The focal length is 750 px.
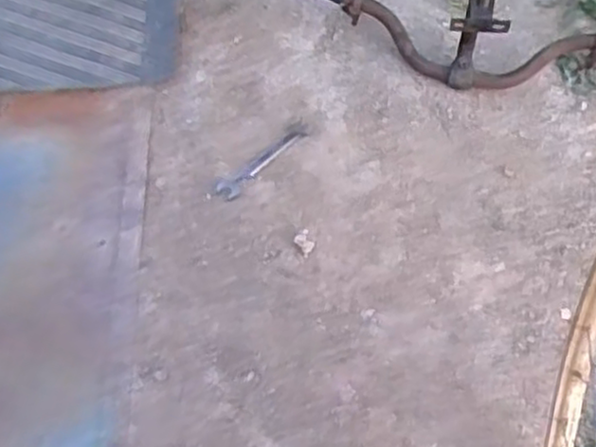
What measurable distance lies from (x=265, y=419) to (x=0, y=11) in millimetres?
630

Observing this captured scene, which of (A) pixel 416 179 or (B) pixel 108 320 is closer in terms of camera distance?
(B) pixel 108 320

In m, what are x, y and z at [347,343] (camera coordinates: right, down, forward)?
(0.054, 0.131, 0.812)

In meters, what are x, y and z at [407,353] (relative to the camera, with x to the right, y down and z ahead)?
(0.119, 0.141, 0.806)

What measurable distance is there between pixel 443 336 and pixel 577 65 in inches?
16.93

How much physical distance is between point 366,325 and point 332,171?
0.653 feet

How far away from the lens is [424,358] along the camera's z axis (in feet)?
2.636

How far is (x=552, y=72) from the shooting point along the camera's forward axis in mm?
984

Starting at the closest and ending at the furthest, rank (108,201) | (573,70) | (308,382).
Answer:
(308,382), (108,201), (573,70)

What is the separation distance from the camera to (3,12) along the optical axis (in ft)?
3.203

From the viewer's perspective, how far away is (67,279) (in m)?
0.833

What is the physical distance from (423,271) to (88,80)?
1.569 feet

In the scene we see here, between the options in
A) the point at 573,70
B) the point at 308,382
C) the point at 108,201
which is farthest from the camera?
the point at 573,70

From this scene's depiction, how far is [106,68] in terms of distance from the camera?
3.138ft

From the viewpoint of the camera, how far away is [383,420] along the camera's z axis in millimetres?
770

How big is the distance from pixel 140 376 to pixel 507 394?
0.388 m

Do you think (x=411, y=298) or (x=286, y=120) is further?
(x=286, y=120)

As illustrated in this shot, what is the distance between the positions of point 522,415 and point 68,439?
0.464m

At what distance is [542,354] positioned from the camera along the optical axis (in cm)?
80.8

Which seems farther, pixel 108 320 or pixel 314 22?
pixel 314 22

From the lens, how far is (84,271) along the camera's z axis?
33.03 inches

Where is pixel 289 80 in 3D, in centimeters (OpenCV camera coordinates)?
(-1.1, -18.6, 96.6)

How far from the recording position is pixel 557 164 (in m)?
0.935
